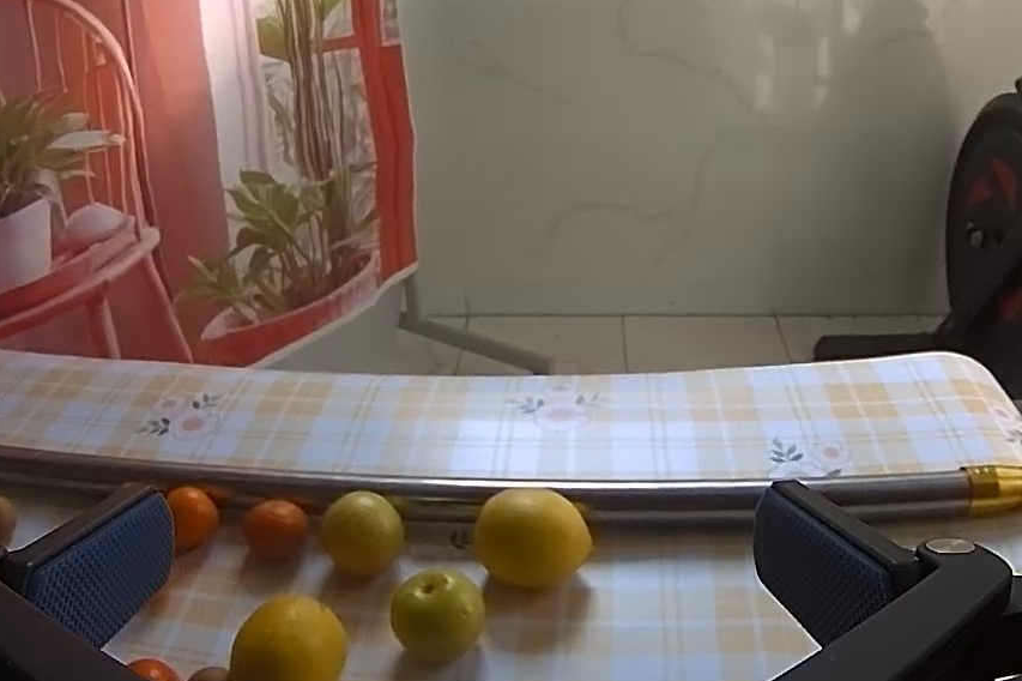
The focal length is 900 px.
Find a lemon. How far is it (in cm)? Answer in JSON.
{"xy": [532, 537], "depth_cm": 45.3}
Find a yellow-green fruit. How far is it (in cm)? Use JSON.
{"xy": [361, 530], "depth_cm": 47.4}
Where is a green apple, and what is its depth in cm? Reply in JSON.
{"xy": [436, 613], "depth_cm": 41.5}
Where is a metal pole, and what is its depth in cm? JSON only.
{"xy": [290, 482], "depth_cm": 52.6}
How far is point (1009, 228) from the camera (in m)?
1.142
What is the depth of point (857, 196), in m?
1.523
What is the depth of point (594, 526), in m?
0.511
